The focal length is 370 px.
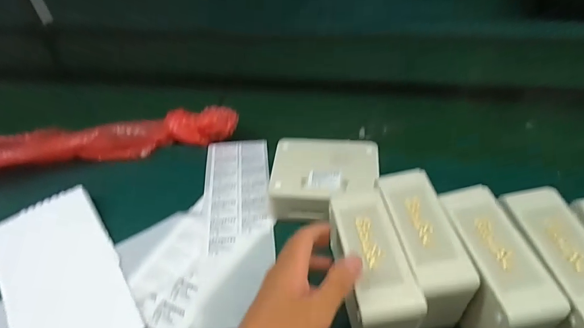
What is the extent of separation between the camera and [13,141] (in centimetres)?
53.8

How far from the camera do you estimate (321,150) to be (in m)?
0.50

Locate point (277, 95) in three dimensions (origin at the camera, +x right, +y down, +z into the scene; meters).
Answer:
(-0.035, -0.162, 0.879)

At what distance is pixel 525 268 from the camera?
31.7 cm

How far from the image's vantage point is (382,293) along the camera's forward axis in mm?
311

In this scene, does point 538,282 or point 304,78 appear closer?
point 538,282

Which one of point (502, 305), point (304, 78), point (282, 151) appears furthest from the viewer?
point (304, 78)

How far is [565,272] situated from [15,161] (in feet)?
2.26

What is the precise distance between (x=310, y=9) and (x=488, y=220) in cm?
65.7

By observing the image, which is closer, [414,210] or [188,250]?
[414,210]

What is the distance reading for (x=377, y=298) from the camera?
0.31 meters

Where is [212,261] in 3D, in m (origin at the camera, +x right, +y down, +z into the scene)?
(-0.097, 0.120, 0.450)

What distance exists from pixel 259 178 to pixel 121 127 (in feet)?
0.76

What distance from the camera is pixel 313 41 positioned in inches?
34.76

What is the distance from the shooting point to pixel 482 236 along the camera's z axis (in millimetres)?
339

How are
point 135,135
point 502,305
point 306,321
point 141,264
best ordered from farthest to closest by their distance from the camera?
point 135,135 > point 141,264 > point 502,305 > point 306,321

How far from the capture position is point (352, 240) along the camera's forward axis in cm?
34.8

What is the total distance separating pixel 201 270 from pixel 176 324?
0.07 meters

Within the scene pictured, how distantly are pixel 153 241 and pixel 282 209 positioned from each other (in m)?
0.17

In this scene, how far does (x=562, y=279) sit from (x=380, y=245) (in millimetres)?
152

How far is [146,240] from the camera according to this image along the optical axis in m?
0.47

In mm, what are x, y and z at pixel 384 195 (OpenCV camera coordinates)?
(95, 33, 380)

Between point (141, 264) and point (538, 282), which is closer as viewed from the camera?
point (538, 282)
